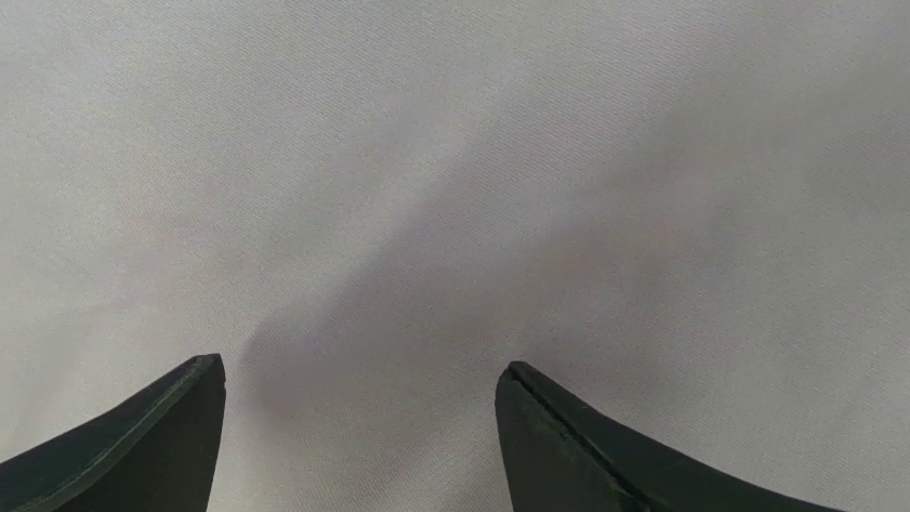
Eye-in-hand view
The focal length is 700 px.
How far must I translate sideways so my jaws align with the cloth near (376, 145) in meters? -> 0.003 right
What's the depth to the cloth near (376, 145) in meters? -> 0.151
